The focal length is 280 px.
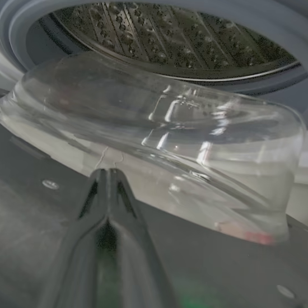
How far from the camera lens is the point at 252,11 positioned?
175mm

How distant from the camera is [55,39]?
0.36 metres

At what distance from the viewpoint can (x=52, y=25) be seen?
1.124 feet

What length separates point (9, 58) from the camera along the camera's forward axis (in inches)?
11.95
